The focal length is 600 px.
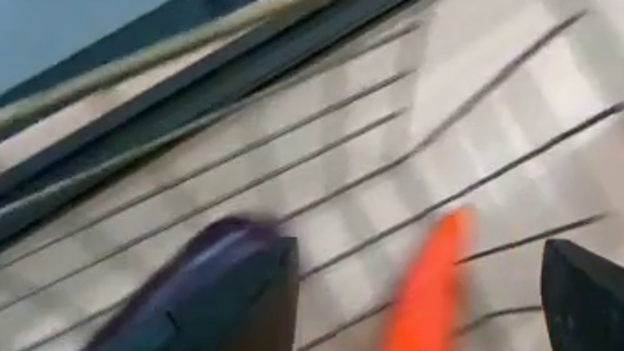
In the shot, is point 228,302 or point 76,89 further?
point 76,89

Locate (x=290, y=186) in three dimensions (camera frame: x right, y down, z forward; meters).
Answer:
(-0.008, 0.005, 0.257)

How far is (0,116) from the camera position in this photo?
0.25 meters

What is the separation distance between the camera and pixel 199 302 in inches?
3.19

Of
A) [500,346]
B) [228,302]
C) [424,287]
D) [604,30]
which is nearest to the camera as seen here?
[228,302]

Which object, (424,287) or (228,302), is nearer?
(228,302)

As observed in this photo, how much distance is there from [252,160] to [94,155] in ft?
0.20

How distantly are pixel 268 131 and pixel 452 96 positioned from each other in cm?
8.5

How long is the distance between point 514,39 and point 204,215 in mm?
165

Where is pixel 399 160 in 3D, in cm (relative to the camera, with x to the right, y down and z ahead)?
(3.9, -0.7, 26.1)

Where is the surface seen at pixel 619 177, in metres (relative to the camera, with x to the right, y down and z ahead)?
(0.143, 0.001, 0.263)

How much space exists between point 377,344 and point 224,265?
76 mm

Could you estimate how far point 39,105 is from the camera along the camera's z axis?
0.25 metres

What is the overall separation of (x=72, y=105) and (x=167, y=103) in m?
0.04

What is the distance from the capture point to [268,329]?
0.09 metres

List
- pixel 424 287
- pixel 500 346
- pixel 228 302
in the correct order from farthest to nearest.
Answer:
1. pixel 500 346
2. pixel 424 287
3. pixel 228 302

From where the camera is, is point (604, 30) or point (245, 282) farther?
point (604, 30)

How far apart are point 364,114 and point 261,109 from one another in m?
0.05

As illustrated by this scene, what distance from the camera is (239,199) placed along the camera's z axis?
25.5cm

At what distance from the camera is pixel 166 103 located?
250 millimetres

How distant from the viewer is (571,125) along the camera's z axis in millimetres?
268

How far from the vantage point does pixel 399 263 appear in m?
0.25

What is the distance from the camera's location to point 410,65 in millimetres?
271
